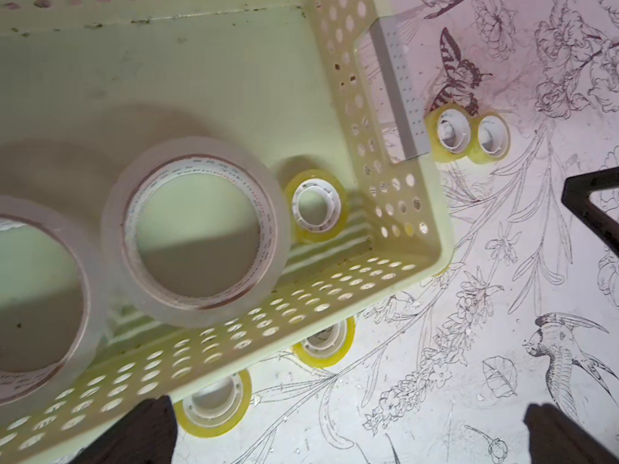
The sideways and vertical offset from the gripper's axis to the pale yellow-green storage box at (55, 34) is 18 cm to the left and 8 cm up.
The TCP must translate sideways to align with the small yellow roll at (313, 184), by 3 cm to the left.
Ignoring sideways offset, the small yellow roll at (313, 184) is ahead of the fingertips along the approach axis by 19 cm.
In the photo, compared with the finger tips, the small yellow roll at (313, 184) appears higher.
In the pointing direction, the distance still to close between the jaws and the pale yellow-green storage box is 18 cm.
